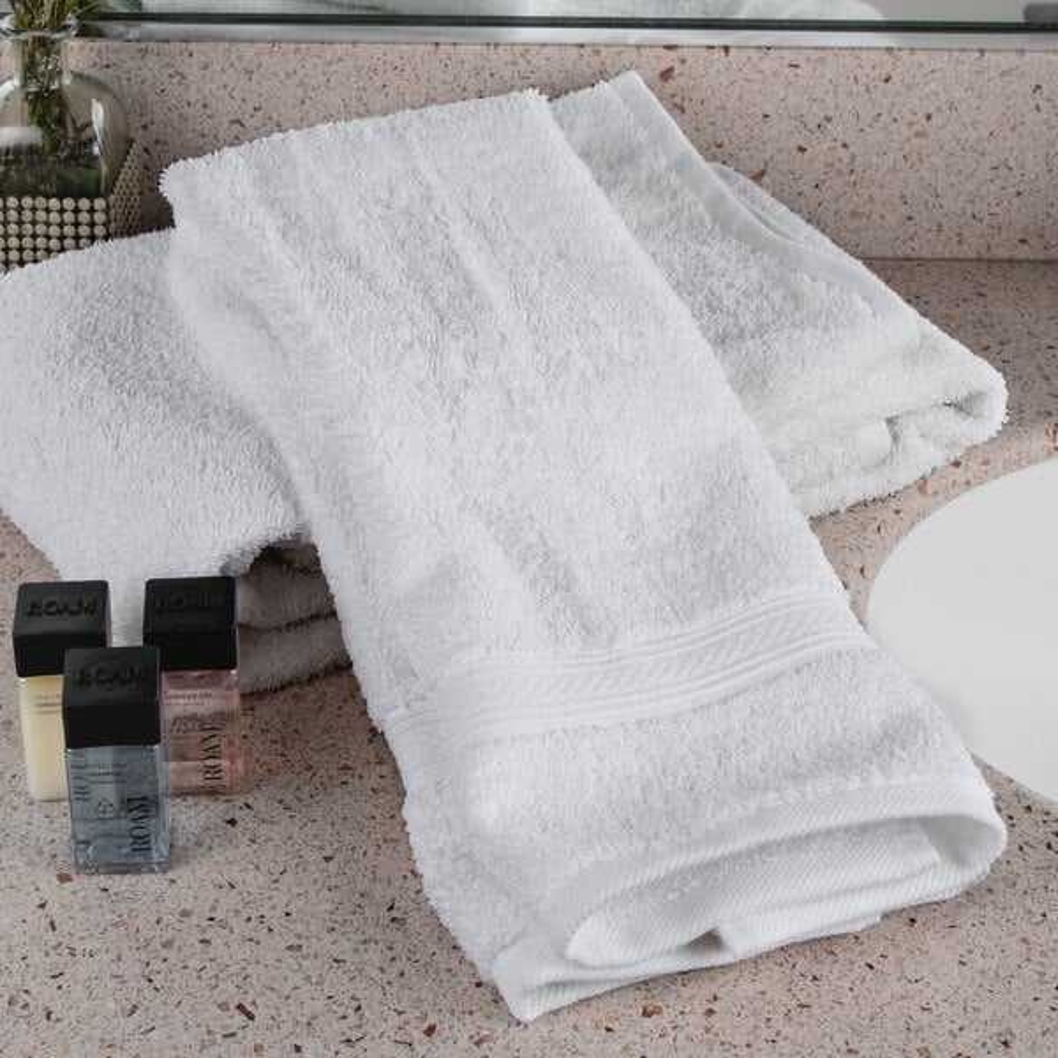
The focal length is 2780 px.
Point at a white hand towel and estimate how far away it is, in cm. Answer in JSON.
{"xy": [559, 559], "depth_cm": 89.6}
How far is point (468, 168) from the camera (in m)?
1.033
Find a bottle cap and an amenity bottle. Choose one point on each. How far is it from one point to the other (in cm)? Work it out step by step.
Bottle cap: pixel (57, 623), depth ≈ 86.9 cm
Amenity bottle: pixel (115, 760), depth ≈ 85.4 cm
Gap in the image plane ≈ 4.7 cm
Depth gap = 86.9 − 85.4 = 1.5 cm
Distance = √(gap in the image plane² + depth gap²) = √(4.7² + 1.5²) = 4.9 cm
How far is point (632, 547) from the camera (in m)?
0.908
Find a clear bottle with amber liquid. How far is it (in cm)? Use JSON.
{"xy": [198, 681], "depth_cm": 89.3}
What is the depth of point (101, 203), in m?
1.089
